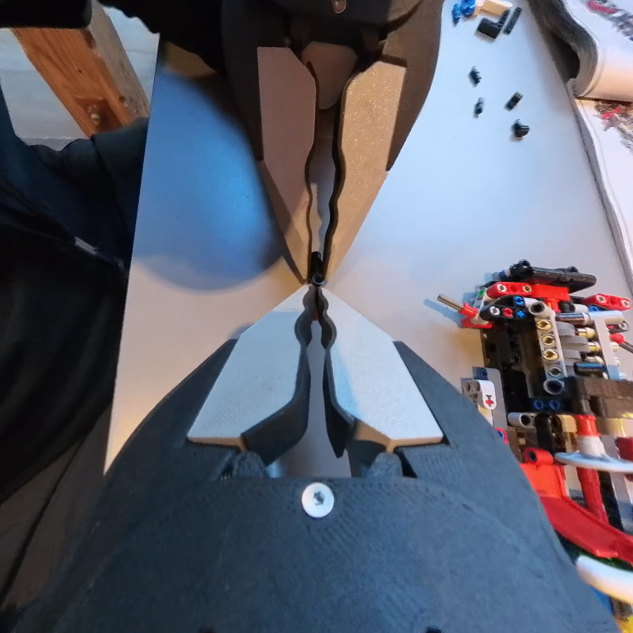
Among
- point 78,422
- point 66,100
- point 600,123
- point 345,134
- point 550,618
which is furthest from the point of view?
point 66,100

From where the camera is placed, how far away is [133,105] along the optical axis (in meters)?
0.876

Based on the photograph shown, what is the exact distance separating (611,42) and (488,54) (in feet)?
0.336

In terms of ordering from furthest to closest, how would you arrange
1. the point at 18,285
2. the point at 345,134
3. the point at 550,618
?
the point at 18,285 → the point at 345,134 → the point at 550,618

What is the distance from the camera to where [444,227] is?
19.8cm

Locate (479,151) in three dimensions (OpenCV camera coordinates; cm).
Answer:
(13.7, -13.8, 22.5)

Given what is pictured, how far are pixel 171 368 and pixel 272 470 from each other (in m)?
0.077

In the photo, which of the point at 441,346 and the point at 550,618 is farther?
the point at 441,346

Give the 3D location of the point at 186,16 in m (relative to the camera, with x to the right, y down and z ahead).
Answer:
(-0.094, -0.219, 0.195)

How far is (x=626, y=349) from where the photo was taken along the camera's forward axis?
16.6 cm

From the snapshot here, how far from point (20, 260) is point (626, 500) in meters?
0.363

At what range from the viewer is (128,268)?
247 mm

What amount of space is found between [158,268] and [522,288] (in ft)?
0.712

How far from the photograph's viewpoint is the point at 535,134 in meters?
0.240

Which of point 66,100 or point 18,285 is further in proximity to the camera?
point 66,100

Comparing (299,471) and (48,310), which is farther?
(48,310)

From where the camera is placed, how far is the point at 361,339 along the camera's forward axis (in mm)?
96

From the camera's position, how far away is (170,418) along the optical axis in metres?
0.069

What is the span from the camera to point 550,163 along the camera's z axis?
9.07 inches

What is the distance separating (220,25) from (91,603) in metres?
0.298

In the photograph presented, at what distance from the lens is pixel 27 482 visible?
198mm

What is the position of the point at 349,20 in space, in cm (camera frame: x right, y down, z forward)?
(1.4, -11.9, 10.7)

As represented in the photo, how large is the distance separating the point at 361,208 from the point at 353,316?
2.45 inches
